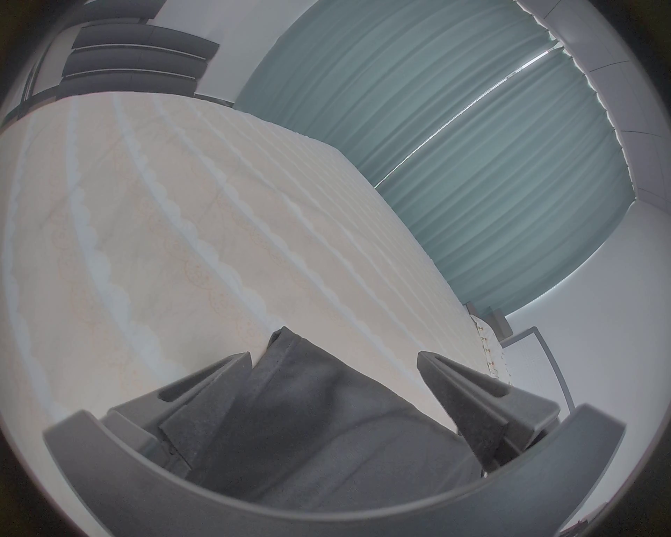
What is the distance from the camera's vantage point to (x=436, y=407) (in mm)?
228

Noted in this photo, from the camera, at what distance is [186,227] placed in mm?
129

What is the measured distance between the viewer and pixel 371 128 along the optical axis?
1110mm

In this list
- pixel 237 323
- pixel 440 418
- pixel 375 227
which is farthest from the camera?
pixel 375 227

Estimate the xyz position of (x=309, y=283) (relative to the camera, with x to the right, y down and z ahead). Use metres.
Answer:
(-0.028, 0.016, 0.199)

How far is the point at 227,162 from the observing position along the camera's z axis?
21.3 cm

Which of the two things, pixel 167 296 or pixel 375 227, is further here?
pixel 375 227

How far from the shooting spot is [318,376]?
0.437 ft

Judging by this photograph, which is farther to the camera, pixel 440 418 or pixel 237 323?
pixel 440 418

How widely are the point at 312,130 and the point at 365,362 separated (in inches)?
64.13

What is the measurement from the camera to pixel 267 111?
1.273 meters

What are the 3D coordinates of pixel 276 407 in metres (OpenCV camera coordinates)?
(-0.039, 0.093, 0.100)

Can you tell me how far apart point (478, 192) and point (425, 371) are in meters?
1.495

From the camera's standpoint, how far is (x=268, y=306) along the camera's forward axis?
0.488 ft

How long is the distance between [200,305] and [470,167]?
1547mm

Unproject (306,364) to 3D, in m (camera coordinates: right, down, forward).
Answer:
(-0.022, 0.076, 0.133)

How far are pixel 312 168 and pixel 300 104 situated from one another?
52.17 inches

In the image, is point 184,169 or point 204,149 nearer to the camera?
point 184,169

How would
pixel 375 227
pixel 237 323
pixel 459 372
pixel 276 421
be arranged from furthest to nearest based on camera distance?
pixel 375 227 → pixel 237 323 → pixel 276 421 → pixel 459 372

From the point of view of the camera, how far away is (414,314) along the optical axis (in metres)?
0.365

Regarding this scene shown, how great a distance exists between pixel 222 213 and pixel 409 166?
1.350 metres

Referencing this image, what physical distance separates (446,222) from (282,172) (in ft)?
4.293

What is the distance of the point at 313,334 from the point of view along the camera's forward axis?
0.164m
